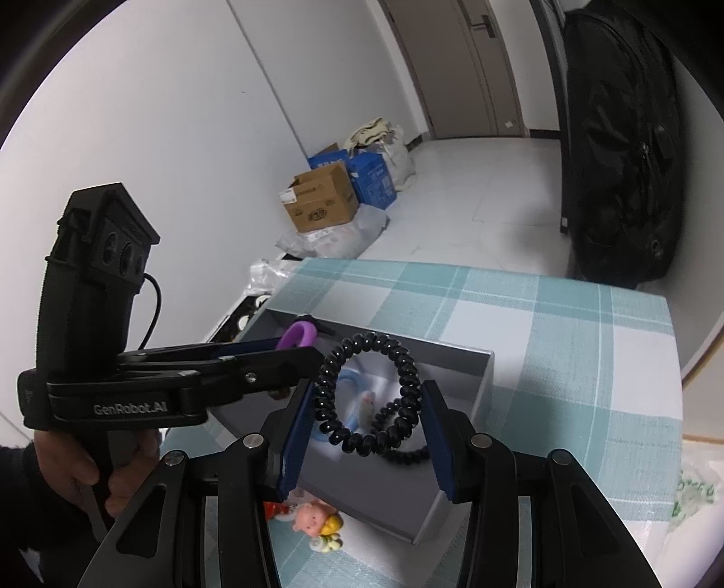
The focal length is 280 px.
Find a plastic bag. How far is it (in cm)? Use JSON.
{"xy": [343, 241], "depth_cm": 106.4}
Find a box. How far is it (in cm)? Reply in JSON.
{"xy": [320, 199], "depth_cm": 104.9}
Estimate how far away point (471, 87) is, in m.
1.567
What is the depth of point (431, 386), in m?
0.110
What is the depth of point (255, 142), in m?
0.968
